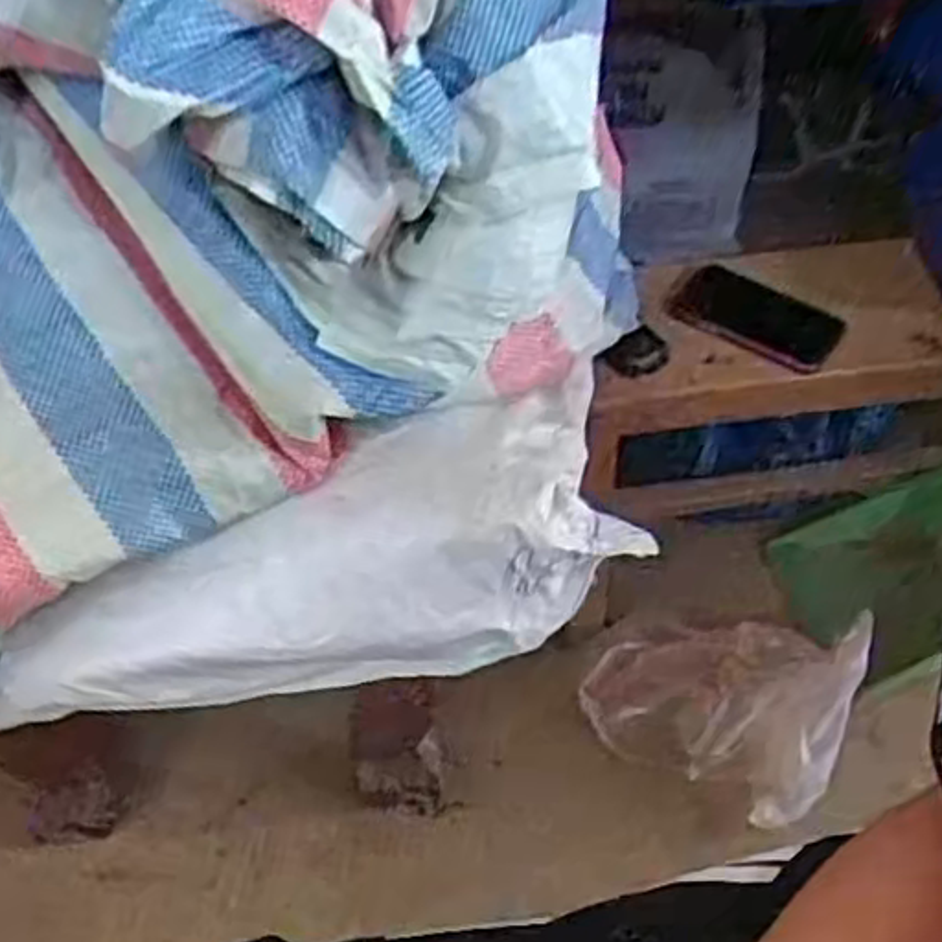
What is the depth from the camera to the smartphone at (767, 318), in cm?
110.2
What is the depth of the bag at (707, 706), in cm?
133.9
